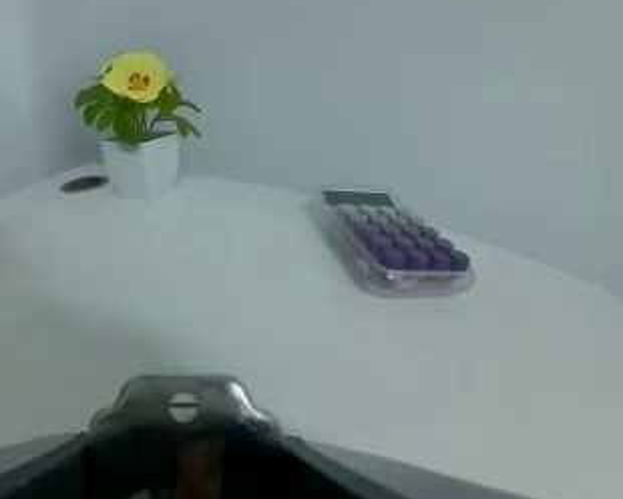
Input: 40cm: is the purple-keyed calculator at pixel (394, 246) farther than that from the camera?
Output: No.
Input: What is the depth value of the small yellow flower pot at pixel (137, 125) in centimetres?
Output: Roughly 25.9cm.
Input: Quick one: point (115, 204) or point (463, 218), which is farther out from the camera?
Output: Point (463, 218).
Input: Along the optical axis, what's the offset from point (398, 431) to point (419, 59) in centimetres?
Output: Roughly 24.5cm.
Input: Roughly how far is point (262, 123) from the purple-keyed calculator at pixel (394, 246) in the actual scene in centimetres?
Output: Roughly 32.8cm.
